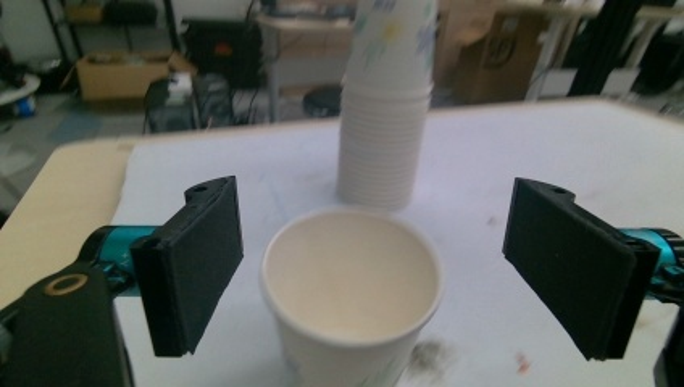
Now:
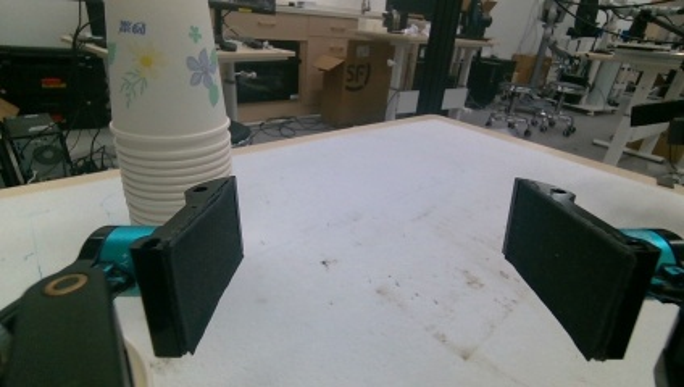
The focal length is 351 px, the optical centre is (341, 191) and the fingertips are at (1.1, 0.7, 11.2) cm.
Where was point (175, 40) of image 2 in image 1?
[412, 16]
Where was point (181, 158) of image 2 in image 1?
[395, 114]
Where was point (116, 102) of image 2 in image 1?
[356, 65]
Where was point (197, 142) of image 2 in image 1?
[409, 101]
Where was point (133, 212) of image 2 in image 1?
[345, 155]
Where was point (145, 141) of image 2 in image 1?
[373, 97]
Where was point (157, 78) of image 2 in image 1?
[393, 46]
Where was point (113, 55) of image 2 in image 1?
[362, 27]
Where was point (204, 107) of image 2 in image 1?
[420, 71]
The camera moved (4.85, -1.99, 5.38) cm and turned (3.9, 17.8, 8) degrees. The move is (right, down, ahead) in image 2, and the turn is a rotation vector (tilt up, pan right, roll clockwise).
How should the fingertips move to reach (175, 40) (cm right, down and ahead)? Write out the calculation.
In image 1: (412, 16)
Lens distortion: small
Without the rotation = (412, 16) rotated by (-3.9, -17.8, -8) degrees = (279, 45)
Disparity in x = 279 - 175 = 104 px
Pixels from centre = 279 - 341 = -62 px
Depth = (focal length × move right - pixels from centre × move ahead) / disparity = (351 × 4.85 - (-62) × 5.38) / 104 = (1702.35 - (-333.56)) / 104 = 2035.91 / 104 = 19.6 cm
Right of the camera = (x - centre x) × depth / focal length = (175 - 341) × 19.6 / 351 = -9.3 cm
Down from the camera = (y - centre y) × depth / focal length = (40 - 191) × 19.6 / 351 = -8.4 cm
From the fingertips = (right, down, depth) - fingertips = (-9.3, -8.4, 19.6) - (1.1, 0.7, 11.2) = (-10.4, -9.1, 8.4) cm
Between the fingers? no
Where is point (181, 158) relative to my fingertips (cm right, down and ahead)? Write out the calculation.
In image 1: (395, 114)
Lens distortion: small
Without the rotation = (395, 114) rotated by (-3.9, -17.8, -8) degrees = (276, 139)
Disparity in x = 276 - 181 = 95 px
Pixels from centre = 276 - 341 = -65 px
Depth = (focal length × move right - pixels from centre × move ahead) / disparity = (351 × 4.85 - (-65) × 5.38) / 95 = (1702.35 - (-349.7)) / 95 = 2052.05 / 95 = 21.6 cm
Right of the camera = (x - centre x) × depth / focal length = (181 - 341) × 21.6 / 351 = -9.8 cm
Down from the camera = (y - centre y) × depth / focal length = (158 - 191) × 21.6 / 351 = -2.0 cm
From the fingertips = (right, down, depth) - fingertips = (-9.8, -2.0, 21.6) - (1.1, 0.7, 11.2) = (-10.9, -2.7, 10.4) cm
Between the fingers? no
